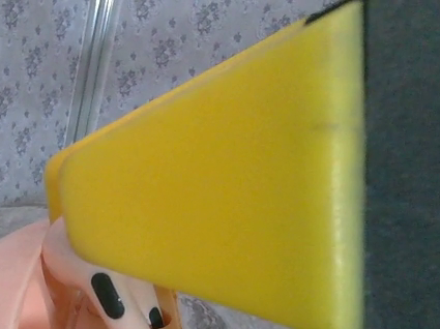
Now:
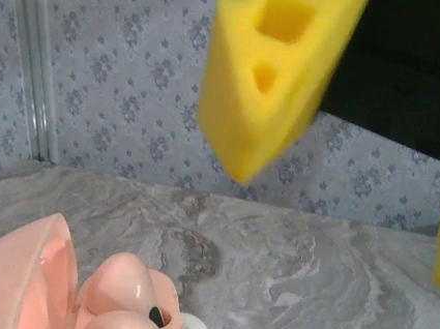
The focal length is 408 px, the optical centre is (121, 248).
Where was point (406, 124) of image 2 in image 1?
moved
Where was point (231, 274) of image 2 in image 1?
out of view
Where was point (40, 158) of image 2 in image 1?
hidden
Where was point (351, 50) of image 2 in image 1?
moved
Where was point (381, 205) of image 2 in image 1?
hidden
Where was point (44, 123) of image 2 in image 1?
hidden
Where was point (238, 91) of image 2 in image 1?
moved
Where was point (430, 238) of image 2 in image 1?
out of view
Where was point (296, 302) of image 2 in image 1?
out of view
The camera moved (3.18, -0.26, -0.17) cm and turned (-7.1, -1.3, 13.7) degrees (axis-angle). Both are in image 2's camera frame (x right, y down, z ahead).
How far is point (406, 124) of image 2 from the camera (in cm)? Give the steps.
Same point in image 1: it moved, so can't triangulate
Depth by eye ≈ 12.8 cm
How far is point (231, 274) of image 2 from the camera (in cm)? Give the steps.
Same point in image 1: out of view, so can't triangulate
Depth by eye ≈ 47.6 cm
